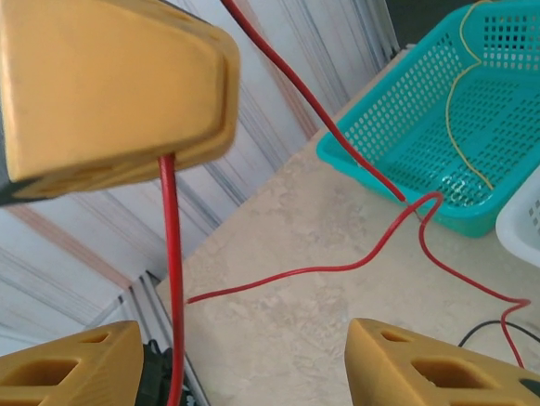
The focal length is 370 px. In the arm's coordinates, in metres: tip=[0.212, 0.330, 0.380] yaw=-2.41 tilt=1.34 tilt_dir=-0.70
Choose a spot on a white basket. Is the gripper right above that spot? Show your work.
White basket: at (518, 220)
Where the gripper would land: below the image
Offset right in the image: about 0.141 m
Offset up in the image: about 0.193 m
Image right, in the arm's axes = (cos(yaw), sin(yaw)) = (cos(-2.41), sin(-2.41)) = (-0.744, -0.668)
Image up, in the arm's axes = (-sin(yaw), cos(yaw)) = (0.668, -0.744)
Move = offset right * image right + offset up * image up = 0.141 * (-0.744, -0.668) + 0.193 * (0.668, -0.744) = (0.024, -0.238) m
Target = tip + move = (0.212, 0.330) + (0.024, -0.238) = (0.236, 0.092) m
Length of the move = sqrt(0.024^2 + (-0.238)^2) = 0.239 m
Lined up (within 0.02 m)? 0.239 >= 0.02, so no
